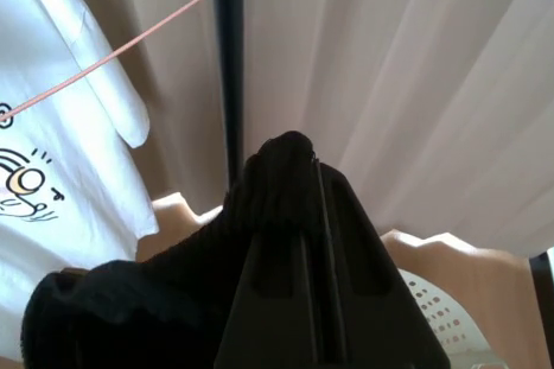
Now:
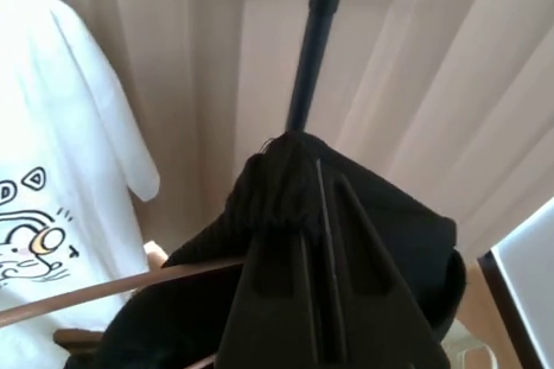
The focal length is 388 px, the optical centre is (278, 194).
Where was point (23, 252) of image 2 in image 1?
[1, 190]
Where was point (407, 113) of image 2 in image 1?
[455, 84]
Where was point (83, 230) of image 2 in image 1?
[68, 174]
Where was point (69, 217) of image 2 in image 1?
[47, 159]
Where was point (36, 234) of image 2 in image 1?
[11, 173]
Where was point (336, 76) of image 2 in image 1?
[370, 33]
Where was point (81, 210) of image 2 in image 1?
[64, 153]
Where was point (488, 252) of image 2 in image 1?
[543, 253]
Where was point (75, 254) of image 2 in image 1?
[60, 197]
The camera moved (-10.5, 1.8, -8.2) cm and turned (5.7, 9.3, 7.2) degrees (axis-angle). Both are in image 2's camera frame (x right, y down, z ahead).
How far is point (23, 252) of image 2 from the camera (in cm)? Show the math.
Match in image 1: (1, 190)
Lens distortion: small
Without the rotation = (1, 190) rotated by (-5.7, -9.3, -7.2) degrees = (-106, 276)
Disparity in x = -106 - 23 = -129 px
Pixels from centre = -106 - 278 = -384 px
Depth = (focal length × move right - pixels from centre × move ahead) / disparity = (388 × (-10.5) - (-384) × (-8.2)) / (-129) = (-4074 - 3148.8) / (-129) = -7222.8 / (-129) = 56.0 cm
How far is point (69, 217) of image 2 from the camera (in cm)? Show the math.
Match in image 1: (47, 159)
Lens distortion: small
Without the rotation = (47, 159) rotated by (-5.7, -9.3, -7.2) degrees = (-49, 233)
Disparity in x = -49 - 69 = -118 px
Pixels from centre = -49 - 278 = -327 px
Depth = (focal length × move right - pixels from centre × move ahead) / disparity = (388 × (-10.5) - (-327) × (-8.2)) / (-118) = (-4074 - 2681.4) / (-118) = -6755.4 / (-118) = 57.2 cm
